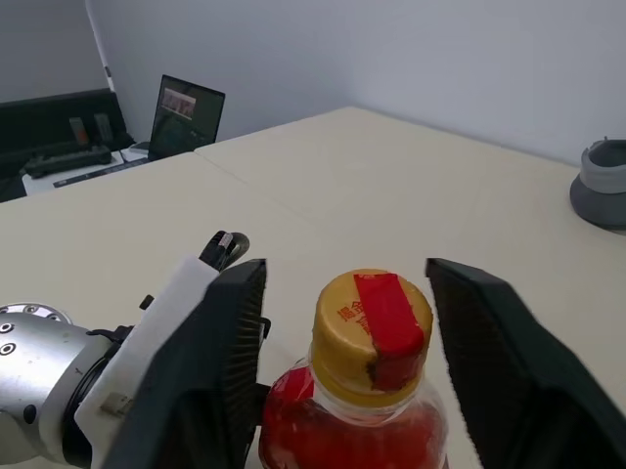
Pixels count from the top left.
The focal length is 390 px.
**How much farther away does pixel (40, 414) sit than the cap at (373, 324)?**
61 millimeters.

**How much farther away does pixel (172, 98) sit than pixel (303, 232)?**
491 millimeters.

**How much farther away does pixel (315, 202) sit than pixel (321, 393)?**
401 millimeters.

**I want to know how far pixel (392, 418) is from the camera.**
93 millimeters.

